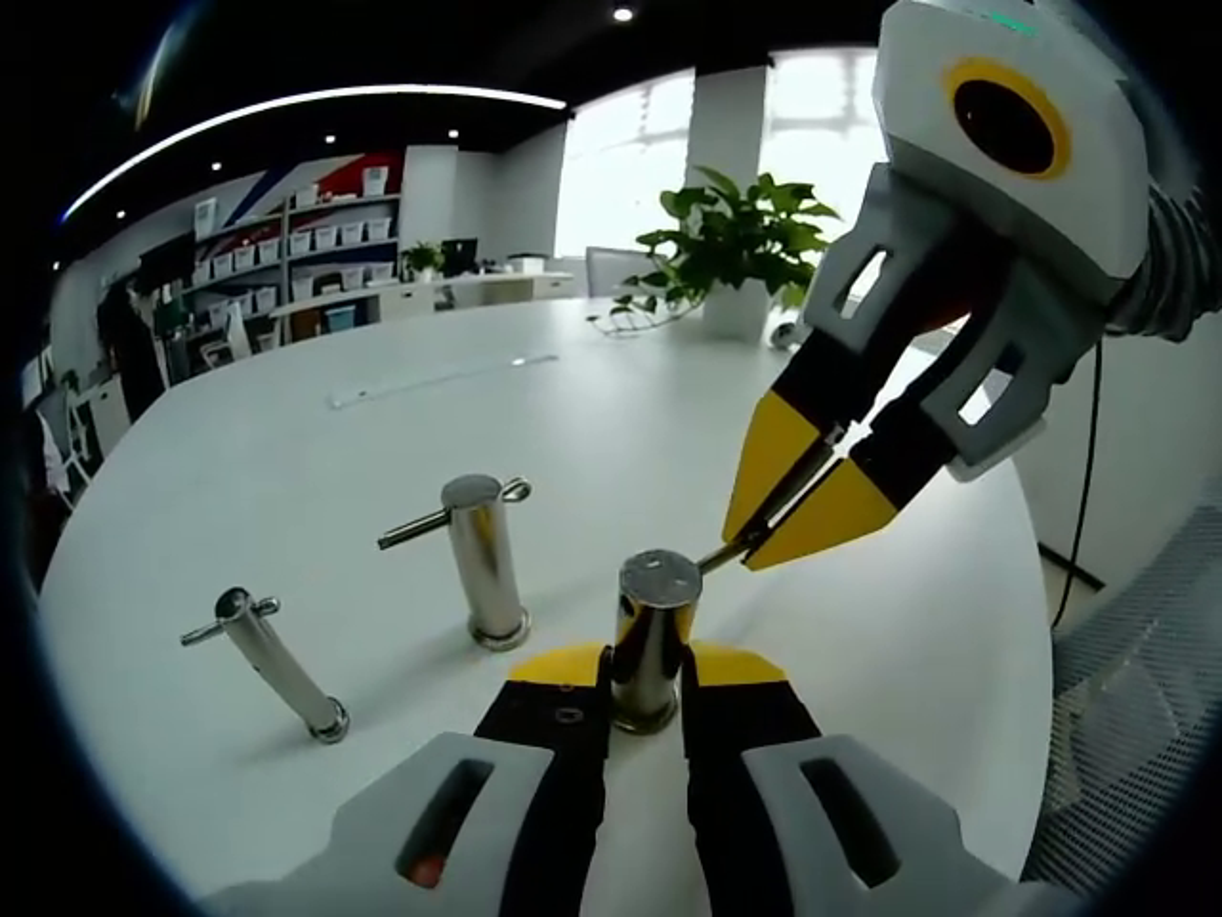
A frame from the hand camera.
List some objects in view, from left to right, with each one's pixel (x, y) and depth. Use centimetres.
white storage bin: [375, 180]; 320.4 cm
green potted plant: [422, 260]; 258.8 cm
gray mesh chair: [608, 270]; 153.6 cm
green potted plant: [734, 253]; 65.6 cm

